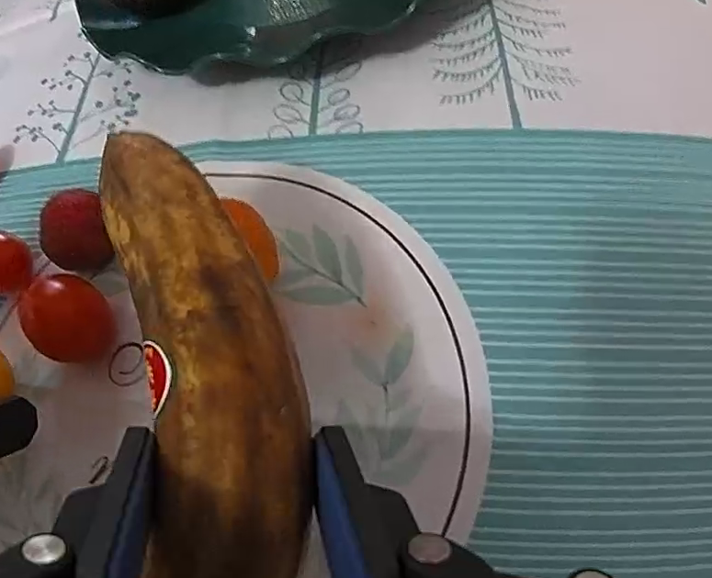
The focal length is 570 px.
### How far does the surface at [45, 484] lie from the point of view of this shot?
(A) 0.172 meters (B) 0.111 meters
A

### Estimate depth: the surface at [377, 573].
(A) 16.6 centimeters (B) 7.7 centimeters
B

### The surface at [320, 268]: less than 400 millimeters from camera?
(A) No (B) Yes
B

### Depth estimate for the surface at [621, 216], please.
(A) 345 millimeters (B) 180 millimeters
B

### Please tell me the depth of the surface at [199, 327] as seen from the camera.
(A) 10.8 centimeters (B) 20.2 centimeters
A

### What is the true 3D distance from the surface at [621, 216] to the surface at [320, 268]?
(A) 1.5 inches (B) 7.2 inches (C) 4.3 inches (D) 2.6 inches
C

